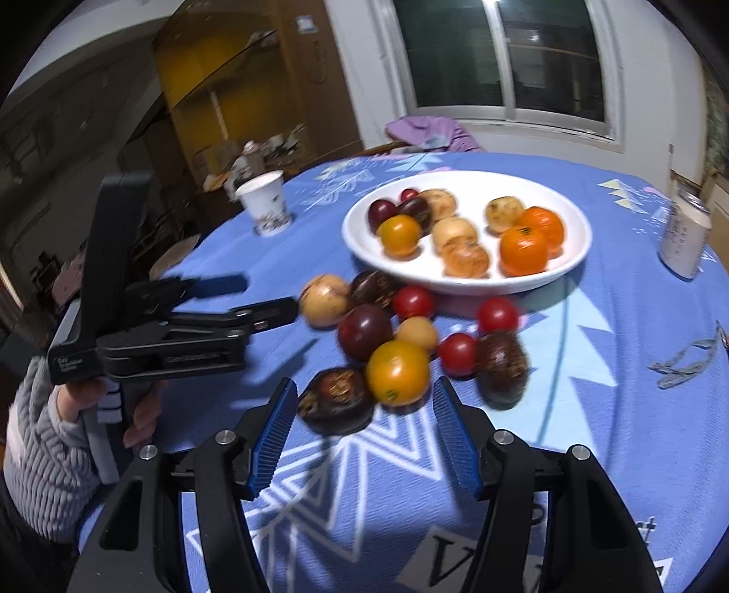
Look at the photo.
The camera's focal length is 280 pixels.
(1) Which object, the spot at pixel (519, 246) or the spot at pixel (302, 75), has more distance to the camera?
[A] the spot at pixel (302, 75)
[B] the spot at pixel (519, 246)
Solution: [A] the spot at pixel (302, 75)
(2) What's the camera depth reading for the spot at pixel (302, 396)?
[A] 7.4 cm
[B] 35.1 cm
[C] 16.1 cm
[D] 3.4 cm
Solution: [C] 16.1 cm
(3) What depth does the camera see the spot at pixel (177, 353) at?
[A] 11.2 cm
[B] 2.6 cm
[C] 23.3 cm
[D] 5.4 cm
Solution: [A] 11.2 cm
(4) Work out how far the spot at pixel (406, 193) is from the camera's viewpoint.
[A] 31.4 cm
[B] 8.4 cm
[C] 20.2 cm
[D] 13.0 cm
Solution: [A] 31.4 cm
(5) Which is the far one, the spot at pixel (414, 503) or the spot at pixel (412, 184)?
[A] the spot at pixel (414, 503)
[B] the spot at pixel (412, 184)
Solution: [B] the spot at pixel (412, 184)
